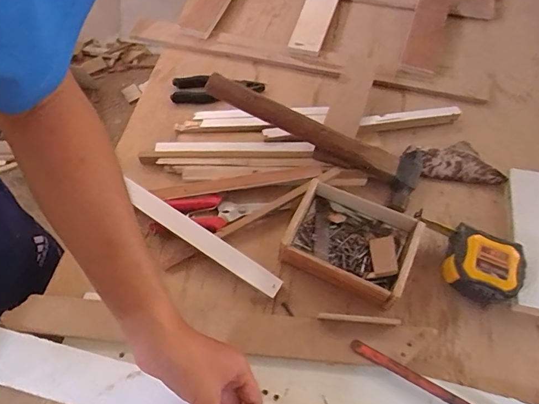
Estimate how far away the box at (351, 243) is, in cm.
51.6
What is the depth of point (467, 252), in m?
0.478
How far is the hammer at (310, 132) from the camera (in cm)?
57.2
